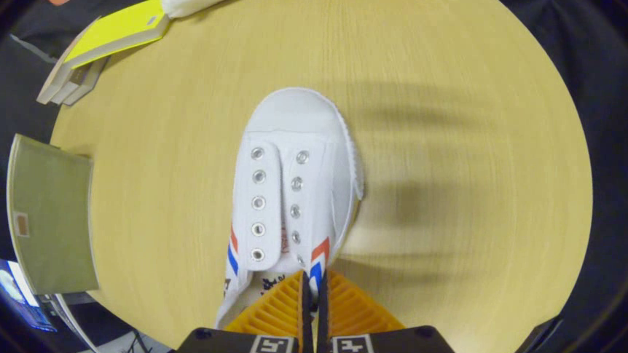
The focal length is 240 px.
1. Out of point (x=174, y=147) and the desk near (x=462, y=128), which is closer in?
desk near (x=462, y=128)
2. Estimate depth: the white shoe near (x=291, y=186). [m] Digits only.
0.140
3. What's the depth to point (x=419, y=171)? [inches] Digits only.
6.1
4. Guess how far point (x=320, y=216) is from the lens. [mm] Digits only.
133
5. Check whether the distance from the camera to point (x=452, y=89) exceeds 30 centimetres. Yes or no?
No
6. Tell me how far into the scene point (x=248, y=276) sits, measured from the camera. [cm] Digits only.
12.8
